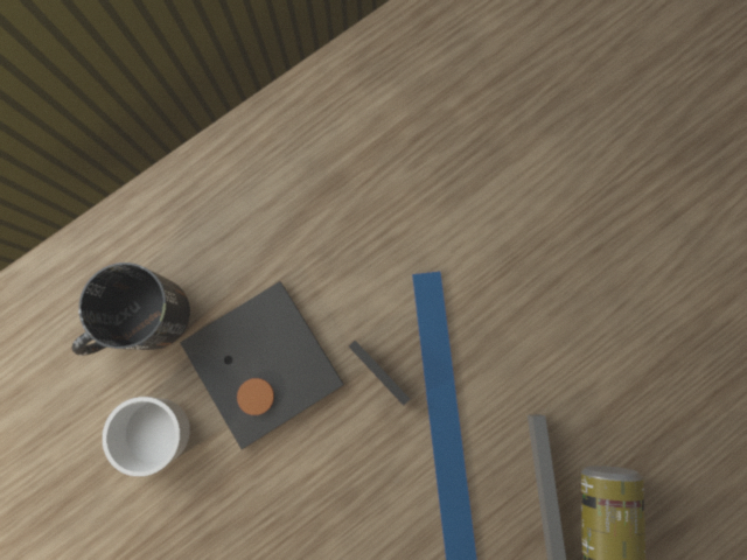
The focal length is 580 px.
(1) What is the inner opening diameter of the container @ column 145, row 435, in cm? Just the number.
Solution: 6
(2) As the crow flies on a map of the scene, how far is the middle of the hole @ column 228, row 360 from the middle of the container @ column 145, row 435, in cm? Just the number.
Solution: 10
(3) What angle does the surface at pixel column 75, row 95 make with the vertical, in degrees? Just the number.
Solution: 0
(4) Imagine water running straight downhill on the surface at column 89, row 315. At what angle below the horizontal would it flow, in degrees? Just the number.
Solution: 89
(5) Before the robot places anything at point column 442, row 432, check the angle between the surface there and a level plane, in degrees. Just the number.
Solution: 0
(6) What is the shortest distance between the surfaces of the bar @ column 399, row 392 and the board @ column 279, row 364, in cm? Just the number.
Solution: 2
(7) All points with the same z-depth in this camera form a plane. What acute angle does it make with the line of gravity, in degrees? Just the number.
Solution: 81
